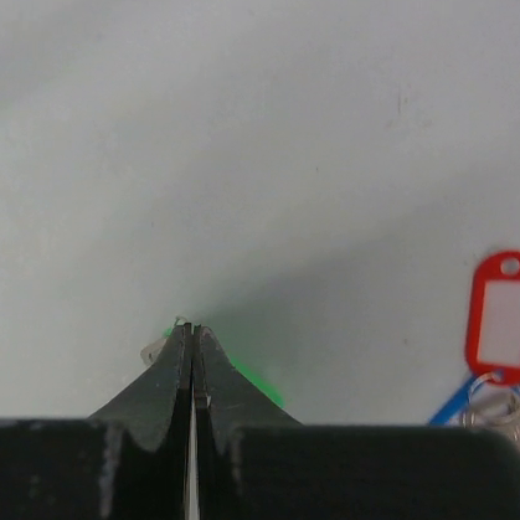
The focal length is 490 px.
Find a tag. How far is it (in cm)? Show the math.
Pixel: (506, 303)
Edge pixels: (499, 383), (511, 251)
Span in pixels = sqrt((511 - 499)^2 + (383 - 251)^2) = 133 px
Actual span: about 4.8 cm
Depth = focal length * actual span / span in pixels = 490 * 4.8 / 133 = 17.7 cm
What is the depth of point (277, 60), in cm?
19.4
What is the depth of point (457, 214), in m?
0.185
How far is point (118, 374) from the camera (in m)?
0.179
